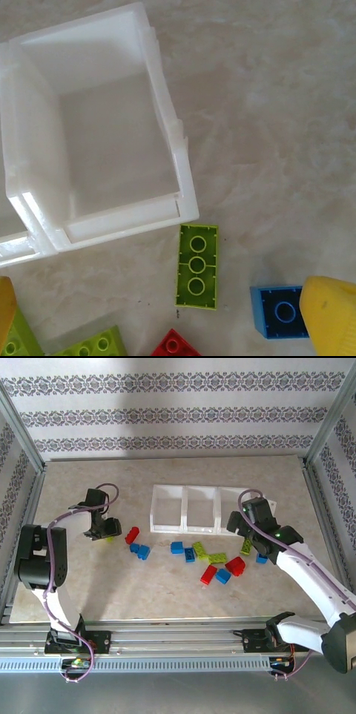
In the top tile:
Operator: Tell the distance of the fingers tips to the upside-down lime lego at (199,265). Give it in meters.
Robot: 0.146 m
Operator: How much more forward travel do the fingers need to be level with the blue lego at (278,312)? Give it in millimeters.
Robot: 70 mm
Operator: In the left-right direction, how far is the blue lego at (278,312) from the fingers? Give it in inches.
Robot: 3.3 in right
